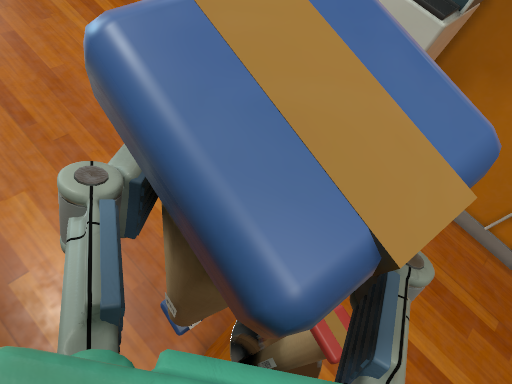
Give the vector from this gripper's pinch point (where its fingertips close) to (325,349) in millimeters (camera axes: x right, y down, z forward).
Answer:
(110, 252, 419)

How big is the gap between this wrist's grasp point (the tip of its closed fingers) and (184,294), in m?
0.096

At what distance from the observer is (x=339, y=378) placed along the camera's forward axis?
82 millimetres

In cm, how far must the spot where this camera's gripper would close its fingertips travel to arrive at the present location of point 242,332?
105.0

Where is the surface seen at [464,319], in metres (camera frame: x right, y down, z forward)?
(0.853, 0.521, 1.418)

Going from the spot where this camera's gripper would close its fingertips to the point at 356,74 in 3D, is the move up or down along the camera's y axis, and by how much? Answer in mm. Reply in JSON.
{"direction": "up", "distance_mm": 20}

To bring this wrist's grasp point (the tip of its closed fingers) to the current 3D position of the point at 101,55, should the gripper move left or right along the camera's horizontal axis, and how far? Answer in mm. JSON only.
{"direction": "left", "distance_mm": 27}

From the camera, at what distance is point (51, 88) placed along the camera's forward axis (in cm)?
149.3

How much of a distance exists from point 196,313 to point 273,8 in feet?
0.763

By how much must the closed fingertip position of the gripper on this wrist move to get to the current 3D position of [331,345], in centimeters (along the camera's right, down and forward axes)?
(11.9, 24.6, 41.9)

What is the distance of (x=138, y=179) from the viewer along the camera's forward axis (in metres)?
0.091

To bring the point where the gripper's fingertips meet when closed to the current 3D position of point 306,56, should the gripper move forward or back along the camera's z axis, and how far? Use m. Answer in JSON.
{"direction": "back", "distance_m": 0.057}

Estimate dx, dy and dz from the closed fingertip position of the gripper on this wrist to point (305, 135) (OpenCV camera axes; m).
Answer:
(0.009, -0.006, -0.064)

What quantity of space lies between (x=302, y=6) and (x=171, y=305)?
0.300m

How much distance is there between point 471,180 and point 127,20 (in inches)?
2.92

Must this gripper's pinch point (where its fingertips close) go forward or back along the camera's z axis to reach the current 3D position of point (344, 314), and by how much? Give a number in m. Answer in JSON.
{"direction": "forward", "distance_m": 0.452}

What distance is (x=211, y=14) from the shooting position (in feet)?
0.225

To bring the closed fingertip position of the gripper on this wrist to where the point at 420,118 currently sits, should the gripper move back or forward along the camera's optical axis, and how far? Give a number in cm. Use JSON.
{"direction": "back", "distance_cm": 5.6}

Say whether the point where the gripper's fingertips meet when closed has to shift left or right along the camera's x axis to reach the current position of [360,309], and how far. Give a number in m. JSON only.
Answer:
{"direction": "right", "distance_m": 0.029}

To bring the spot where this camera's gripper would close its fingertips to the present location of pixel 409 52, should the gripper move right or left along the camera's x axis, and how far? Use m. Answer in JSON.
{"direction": "right", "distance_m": 0.035}
